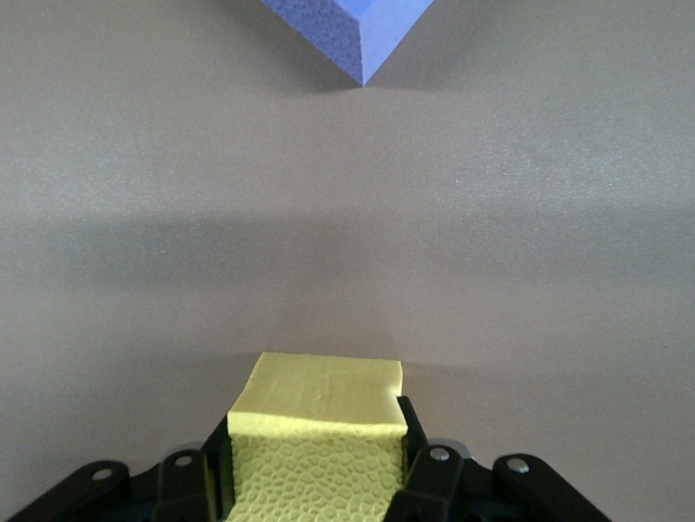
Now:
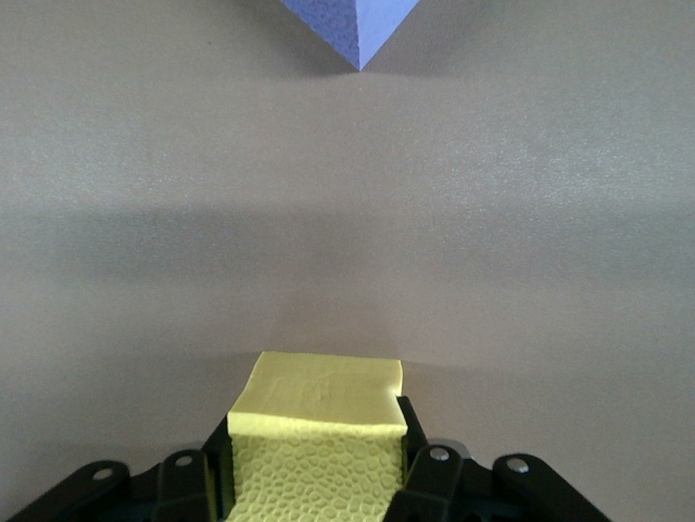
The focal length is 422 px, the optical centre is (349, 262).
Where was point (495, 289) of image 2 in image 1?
[502, 299]
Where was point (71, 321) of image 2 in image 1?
[81, 337]
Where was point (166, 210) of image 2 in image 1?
[174, 226]
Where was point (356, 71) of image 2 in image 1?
[359, 86]
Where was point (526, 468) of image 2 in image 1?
on the gripper
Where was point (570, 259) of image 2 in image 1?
[576, 268]
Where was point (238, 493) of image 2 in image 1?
moved
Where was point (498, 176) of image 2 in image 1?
[502, 187]
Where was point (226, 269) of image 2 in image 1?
[234, 283]
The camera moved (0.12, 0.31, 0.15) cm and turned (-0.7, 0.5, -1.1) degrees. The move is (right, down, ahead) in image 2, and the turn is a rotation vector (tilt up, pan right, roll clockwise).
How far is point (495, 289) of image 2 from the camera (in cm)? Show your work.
In image 1: (502, 299)
Lens distortion: small
Without the rotation = (502, 299) rotated by (0.7, -0.5, 1.1) degrees = (497, 297)
Parallax in y = 297 - 289 = 8 px, too small to triangulate
Depth ≈ 17.6 cm
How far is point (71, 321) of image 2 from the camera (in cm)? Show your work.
In image 1: (81, 337)
Lens distortion: small
Without the rotation = (81, 337) rotated by (0.7, -0.5, 1.1) degrees = (75, 327)
Parallax in y = 327 - 321 = 6 px, too small to triangulate
Depth ≈ 18.5 cm
